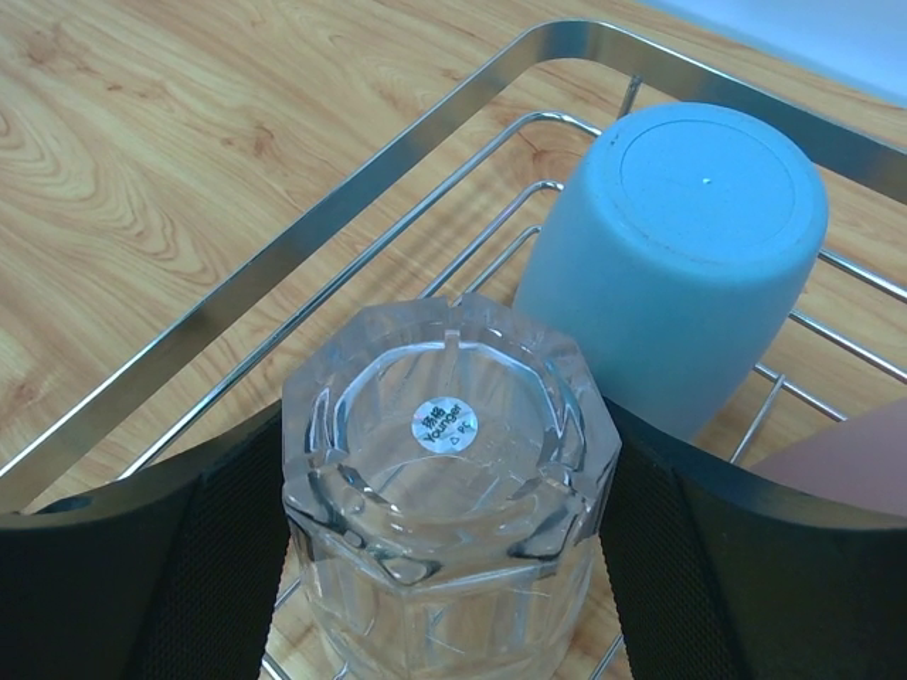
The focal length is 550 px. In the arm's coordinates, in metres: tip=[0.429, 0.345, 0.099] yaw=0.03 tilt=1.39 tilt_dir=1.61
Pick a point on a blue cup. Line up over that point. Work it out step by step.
Blue cup: at (680, 255)
Spot straight below the gripper: (443, 412)
Gap right in the image ≈ 0.049 m
Gap up in the image ≈ 0.011 m
Image right, in the arm's axes = (cos(yaw), sin(yaw)) = (cos(0.03), sin(0.03)) = (1.000, 0.030)
Image up, in the arm's axes = (-sin(yaw), cos(yaw)) = (-0.030, 1.000)
Move = gap right × image right + gap up × image up = 0.049 × (1.000, 0.030) + 0.011 × (-0.030, 1.000) = (0.049, 0.012) m
Target = tip + move = (0.429, 0.345) + (0.049, 0.012) = (0.478, 0.357) m
Length of the move = √(0.049² + 0.012²) = 0.050 m
Lined up already (within 0.02 m)? 0.050 ≥ 0.02, so no
